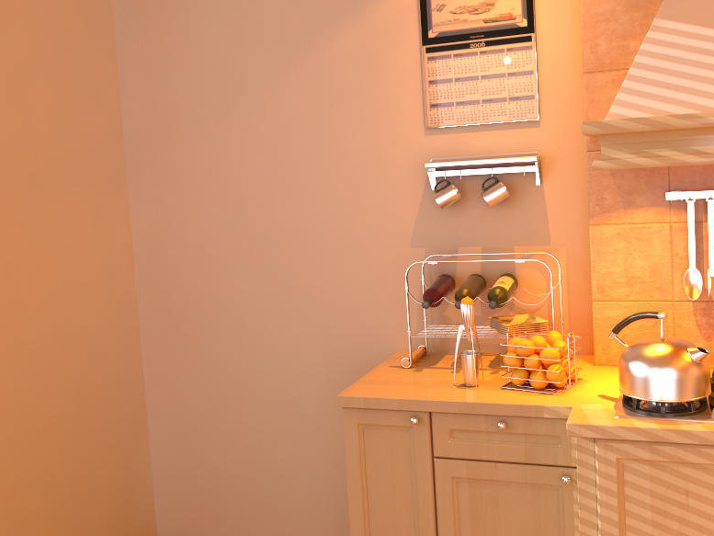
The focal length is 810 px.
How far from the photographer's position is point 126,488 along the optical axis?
352cm

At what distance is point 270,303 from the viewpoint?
132 inches

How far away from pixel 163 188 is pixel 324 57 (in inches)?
36.0

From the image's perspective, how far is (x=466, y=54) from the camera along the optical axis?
2919mm

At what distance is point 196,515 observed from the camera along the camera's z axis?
143 inches

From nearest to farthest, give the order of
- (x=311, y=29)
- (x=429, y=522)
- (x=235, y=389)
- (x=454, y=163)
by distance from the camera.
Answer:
1. (x=429, y=522)
2. (x=454, y=163)
3. (x=311, y=29)
4. (x=235, y=389)

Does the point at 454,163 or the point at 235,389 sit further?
the point at 235,389

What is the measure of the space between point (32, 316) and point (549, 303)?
1.89 m

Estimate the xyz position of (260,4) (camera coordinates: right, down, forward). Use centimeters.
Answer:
(-38, -104, 319)

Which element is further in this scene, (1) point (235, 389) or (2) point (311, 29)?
(1) point (235, 389)

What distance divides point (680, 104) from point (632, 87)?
0.44 ft

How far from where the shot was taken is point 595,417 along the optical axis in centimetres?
222

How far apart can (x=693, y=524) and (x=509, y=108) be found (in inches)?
58.4

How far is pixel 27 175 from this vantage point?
9.81ft

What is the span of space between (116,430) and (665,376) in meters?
2.27

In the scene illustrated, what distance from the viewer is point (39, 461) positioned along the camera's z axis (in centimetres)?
305

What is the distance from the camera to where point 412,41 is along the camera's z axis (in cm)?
299

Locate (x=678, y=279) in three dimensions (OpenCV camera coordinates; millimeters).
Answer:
(1039, 38, 2624)

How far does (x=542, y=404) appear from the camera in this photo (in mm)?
2367

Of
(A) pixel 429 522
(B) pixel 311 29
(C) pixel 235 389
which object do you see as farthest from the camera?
(C) pixel 235 389

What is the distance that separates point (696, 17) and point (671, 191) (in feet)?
1.93

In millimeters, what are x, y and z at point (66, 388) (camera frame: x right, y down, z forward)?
(-1121, 463, 3183)

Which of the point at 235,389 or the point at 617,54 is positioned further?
the point at 235,389
